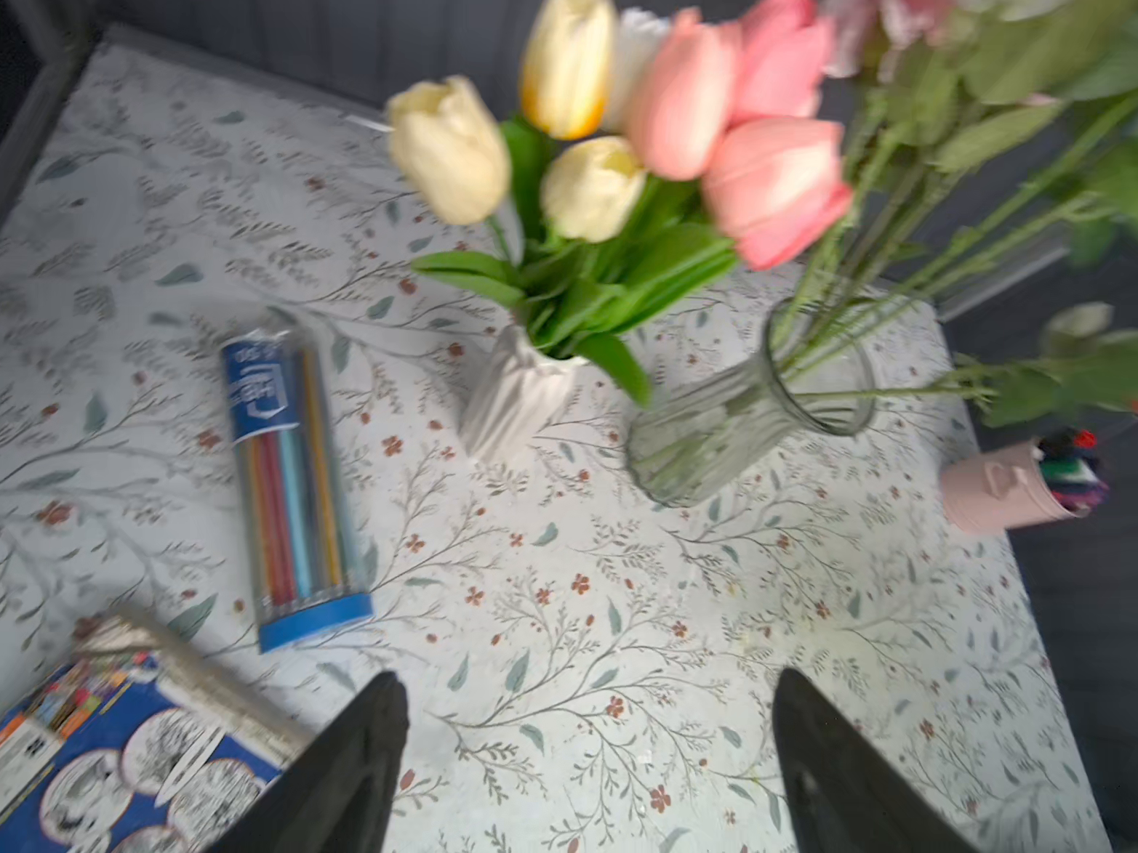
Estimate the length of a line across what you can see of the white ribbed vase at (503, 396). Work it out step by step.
Physical span: about 5.7 cm
Opposite edges: (476, 383), (550, 420)
Span in the image = sqrt((550 - 476)^2 + (420 - 383)^2) = 83 px
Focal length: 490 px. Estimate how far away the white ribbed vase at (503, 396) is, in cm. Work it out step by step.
Depth = focal length * physical span / span in the image = 490 * 5.7 / 83 = 33.7 cm
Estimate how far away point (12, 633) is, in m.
0.288
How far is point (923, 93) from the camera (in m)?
0.238
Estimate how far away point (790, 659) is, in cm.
48.6
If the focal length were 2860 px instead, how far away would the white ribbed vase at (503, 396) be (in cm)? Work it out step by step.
Depth = focal length * physical span / span in the image = 2860 * 5.7 / 83 = 196.4 cm
